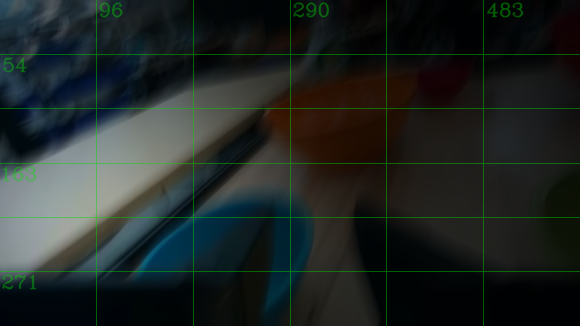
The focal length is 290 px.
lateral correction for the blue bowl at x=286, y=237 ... 16 mm to the left
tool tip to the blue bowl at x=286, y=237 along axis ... 138 mm
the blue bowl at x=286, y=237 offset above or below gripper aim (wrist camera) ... 101 mm down
